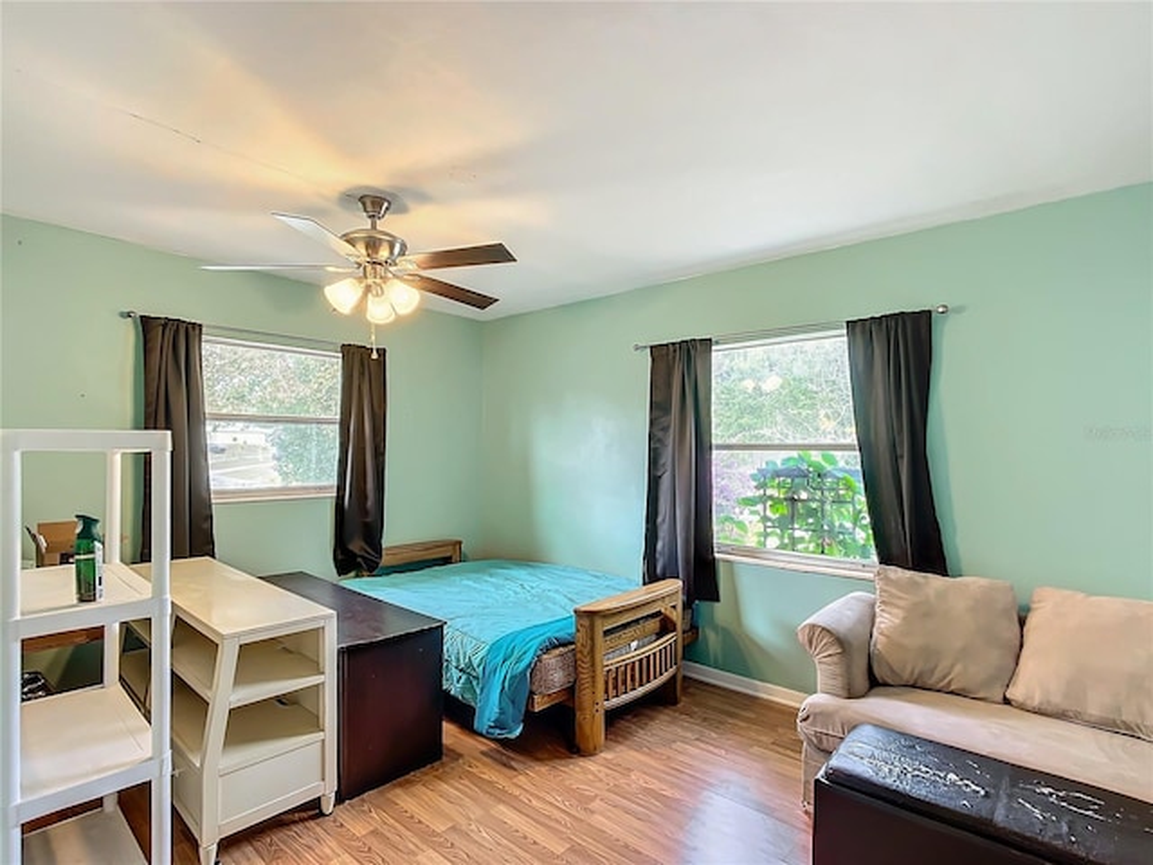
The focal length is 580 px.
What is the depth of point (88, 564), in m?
1.282
